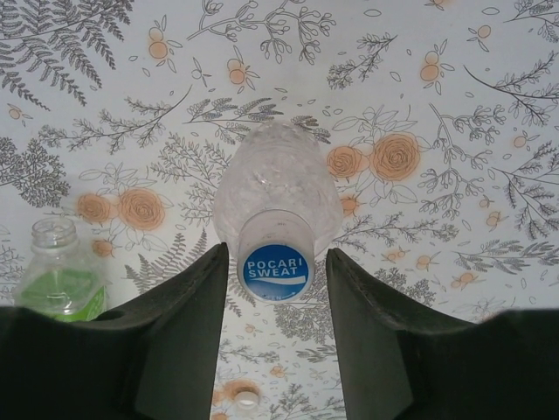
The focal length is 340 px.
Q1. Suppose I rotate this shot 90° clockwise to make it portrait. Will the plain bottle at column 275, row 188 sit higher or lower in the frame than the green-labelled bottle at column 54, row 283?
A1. Lower.

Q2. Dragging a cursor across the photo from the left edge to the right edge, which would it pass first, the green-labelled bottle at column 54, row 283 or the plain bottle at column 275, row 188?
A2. The green-labelled bottle.

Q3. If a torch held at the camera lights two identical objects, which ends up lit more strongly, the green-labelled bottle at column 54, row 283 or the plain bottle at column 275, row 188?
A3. The plain bottle.

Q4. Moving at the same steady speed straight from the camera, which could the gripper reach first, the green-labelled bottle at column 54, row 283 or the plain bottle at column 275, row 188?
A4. The plain bottle.

